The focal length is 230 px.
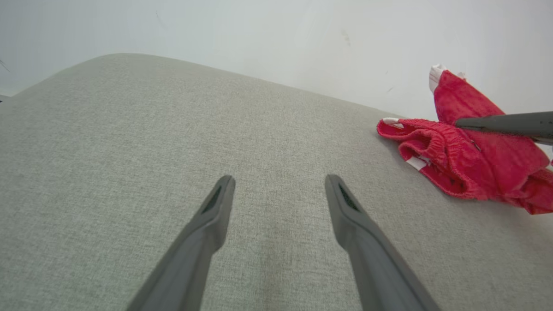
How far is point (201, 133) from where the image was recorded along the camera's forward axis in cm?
23.0

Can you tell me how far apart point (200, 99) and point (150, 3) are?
40.1 cm

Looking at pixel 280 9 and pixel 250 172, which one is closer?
pixel 250 172

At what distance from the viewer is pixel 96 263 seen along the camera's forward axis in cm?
12.8

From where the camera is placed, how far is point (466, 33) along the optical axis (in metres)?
0.516

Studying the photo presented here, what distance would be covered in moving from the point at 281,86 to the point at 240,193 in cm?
26.0

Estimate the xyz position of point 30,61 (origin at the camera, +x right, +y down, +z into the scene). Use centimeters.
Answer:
(-68.6, -26.4, 58.8)

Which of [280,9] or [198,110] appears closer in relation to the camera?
[198,110]

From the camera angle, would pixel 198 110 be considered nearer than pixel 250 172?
No

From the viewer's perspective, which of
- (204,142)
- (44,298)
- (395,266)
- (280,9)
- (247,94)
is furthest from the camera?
(280,9)

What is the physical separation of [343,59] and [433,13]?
210 millimetres

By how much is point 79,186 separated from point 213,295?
12.8cm

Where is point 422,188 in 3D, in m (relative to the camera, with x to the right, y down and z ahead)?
(0.158, 0.036, 0.241)

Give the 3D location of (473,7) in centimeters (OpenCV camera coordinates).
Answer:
(43.5, -32.9, 48.5)

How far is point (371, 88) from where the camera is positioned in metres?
0.603

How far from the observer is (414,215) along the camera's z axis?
210 mm

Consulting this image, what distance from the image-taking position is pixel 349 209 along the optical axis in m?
0.083

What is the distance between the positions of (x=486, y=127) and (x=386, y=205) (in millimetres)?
107

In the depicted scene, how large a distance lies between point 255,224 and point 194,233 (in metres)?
0.099

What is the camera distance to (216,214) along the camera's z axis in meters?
0.079

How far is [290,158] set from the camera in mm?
230

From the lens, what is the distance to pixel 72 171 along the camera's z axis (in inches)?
6.62

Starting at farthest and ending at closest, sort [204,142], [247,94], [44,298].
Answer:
[247,94]
[204,142]
[44,298]
